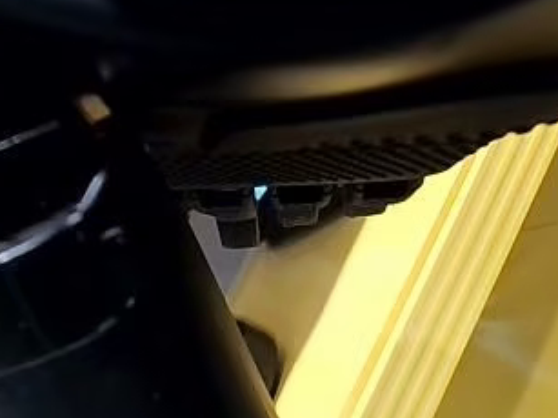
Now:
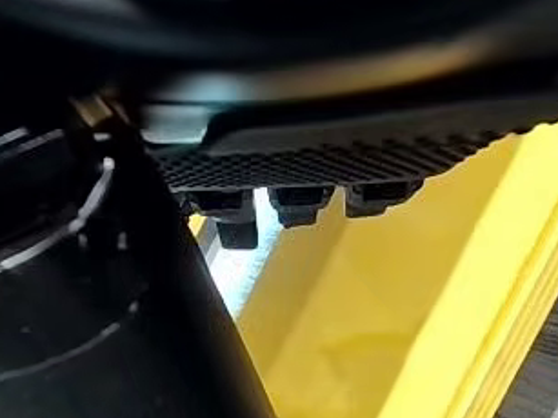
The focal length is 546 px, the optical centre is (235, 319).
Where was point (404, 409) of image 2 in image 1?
out of view
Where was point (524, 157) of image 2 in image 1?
out of view
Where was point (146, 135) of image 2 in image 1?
on the gripper
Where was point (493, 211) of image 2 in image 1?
out of view
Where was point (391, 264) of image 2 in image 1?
out of view
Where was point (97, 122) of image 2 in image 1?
on the gripper
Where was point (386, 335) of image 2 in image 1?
out of view
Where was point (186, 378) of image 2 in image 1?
on the gripper
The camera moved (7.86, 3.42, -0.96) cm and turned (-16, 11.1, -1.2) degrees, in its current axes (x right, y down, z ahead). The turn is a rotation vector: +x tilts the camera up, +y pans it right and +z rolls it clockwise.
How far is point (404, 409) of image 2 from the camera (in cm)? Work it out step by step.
In image 1: out of view, so can't triangulate
Depth by eye ~ 52.9 cm
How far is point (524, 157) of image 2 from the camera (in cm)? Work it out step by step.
In image 1: out of view, so can't triangulate
Depth by eye ~ 52.5 cm
